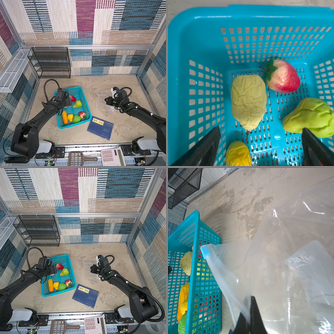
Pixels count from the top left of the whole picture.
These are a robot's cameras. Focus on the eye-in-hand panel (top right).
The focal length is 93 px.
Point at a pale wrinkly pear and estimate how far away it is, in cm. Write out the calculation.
Pixel: (248, 100)
Edge pixels: (231, 103), (266, 102)
Apparent size = √((266 − 231)² + (103 − 102)²) = 35 px
Physical size ≈ 5.3 cm
Distance = focal length × physical size / apparent size = 93 × 5.3 / 35 = 14.1 cm
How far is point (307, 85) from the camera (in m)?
0.22
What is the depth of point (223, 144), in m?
0.16
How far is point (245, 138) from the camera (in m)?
0.18
